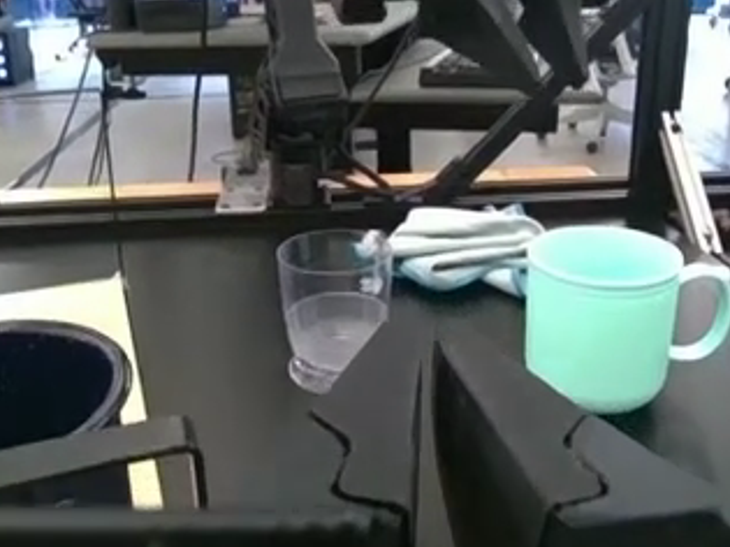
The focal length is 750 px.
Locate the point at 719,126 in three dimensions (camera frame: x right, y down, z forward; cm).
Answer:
(184.0, -76.7, 386.3)

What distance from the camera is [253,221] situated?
732mm

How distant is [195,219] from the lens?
0.745m

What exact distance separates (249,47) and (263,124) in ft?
1.428

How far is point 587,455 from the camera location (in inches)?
2.79

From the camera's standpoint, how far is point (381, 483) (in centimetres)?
6.4

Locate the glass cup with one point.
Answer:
(332, 307)

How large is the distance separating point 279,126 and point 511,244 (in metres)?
0.269

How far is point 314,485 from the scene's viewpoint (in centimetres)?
6.4

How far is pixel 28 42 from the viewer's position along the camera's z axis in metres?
4.838

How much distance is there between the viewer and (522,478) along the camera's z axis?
0.224 feet

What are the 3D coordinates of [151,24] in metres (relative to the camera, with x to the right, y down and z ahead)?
(-0.330, -0.385, 1.131)

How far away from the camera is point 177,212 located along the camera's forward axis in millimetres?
756

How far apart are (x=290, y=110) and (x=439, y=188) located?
0.175m

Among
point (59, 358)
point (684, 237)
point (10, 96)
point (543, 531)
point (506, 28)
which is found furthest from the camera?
point (10, 96)

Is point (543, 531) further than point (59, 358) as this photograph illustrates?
No

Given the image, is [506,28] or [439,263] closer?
[506,28]

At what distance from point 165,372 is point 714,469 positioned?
0.335 meters
